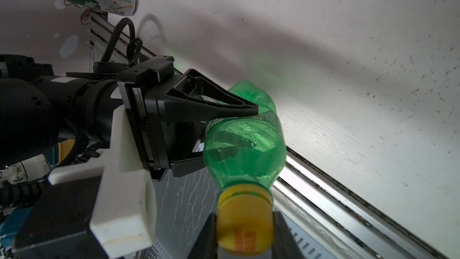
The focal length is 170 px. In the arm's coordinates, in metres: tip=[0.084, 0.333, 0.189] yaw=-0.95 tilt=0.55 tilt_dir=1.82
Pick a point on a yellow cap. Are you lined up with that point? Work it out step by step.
Yellow cap: at (245, 219)
Where the gripper would land: (246, 221)
Gap right in the image ≈ 0.006 m
Gap up in the image ≈ 0.012 m
Image right, in the arm's axes = (cos(yaw), sin(yaw)) = (cos(-0.95), sin(-0.95)) = (0.582, -0.813)
Image up, in the arm's axes = (-sin(yaw), cos(yaw)) = (0.813, 0.582)
Move = gap right × image right + gap up × image up = 0.006 × (0.582, -0.813) + 0.012 × (0.813, 0.582) = (0.013, 0.002) m
Goal = tip + move = (0.084, 0.333) + (0.013, 0.002) = (0.097, 0.335) m
Distance to move = √(0.013² + 0.002²) = 0.013 m
Lined up (within 0.02 m)? 0.013 < 0.02, so yes
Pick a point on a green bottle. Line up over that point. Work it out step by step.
Green bottle: at (245, 145)
Where the gripper would land: (246, 221)
Gap right in the image ≈ -0.017 m
Gap up in the image ≈ 0.028 m
Image right, in the arm's axes = (cos(yaw), sin(yaw)) = (cos(-0.95), sin(-0.95)) = (0.582, -0.813)
Image up, in the arm's axes = (-sin(yaw), cos(yaw)) = (0.813, 0.582)
Move = gap right × image right + gap up × image up = -0.017 × (0.582, -0.813) + 0.028 × (0.813, 0.582) = (0.013, 0.030) m
Goal = tip + move = (0.084, 0.333) + (0.013, 0.030) = (0.097, 0.363) m
Distance to move = √(0.013² + 0.030²) = 0.033 m
Lined up before the move (within 0.02 m)? 0.033 ≥ 0.02, so no
